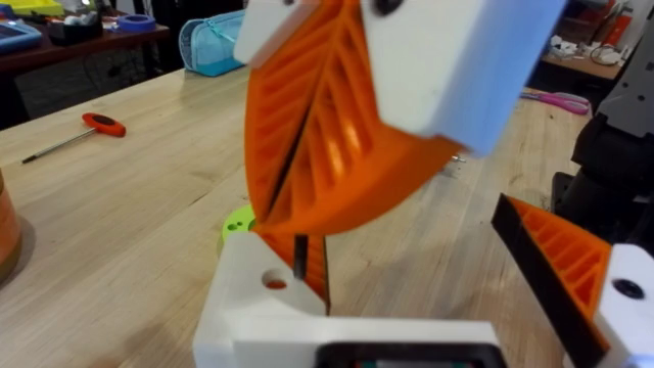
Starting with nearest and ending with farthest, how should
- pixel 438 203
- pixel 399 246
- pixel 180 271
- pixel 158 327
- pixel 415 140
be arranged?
pixel 415 140
pixel 158 327
pixel 180 271
pixel 399 246
pixel 438 203

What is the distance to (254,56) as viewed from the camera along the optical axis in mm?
144

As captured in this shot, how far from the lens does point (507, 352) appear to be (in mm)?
311

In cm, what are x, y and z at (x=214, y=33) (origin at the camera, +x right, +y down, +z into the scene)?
(-20.9, -29.3, 70.7)

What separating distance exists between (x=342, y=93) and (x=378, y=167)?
2.9cm

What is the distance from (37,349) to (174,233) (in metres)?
0.143

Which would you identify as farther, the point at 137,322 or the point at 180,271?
the point at 180,271

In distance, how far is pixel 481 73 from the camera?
83mm

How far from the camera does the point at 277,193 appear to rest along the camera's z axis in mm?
135

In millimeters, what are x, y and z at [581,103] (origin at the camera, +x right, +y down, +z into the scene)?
(553, -180, 796)

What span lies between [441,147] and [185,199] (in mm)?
387

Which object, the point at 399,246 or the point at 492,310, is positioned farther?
the point at 399,246

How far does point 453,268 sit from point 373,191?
12.33 inches

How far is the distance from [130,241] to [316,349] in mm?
358

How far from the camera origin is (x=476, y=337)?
0.067 metres

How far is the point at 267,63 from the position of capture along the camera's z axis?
14.5 cm

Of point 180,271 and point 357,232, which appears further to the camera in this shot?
point 357,232

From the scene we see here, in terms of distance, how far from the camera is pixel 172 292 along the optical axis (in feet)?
1.075

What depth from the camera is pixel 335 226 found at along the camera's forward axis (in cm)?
11.6

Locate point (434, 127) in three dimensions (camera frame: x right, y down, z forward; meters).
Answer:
(0.025, -0.013, 0.082)

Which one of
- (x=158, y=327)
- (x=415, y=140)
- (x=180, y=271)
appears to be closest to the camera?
(x=415, y=140)

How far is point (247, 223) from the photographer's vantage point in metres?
0.378

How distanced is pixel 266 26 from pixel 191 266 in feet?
0.894
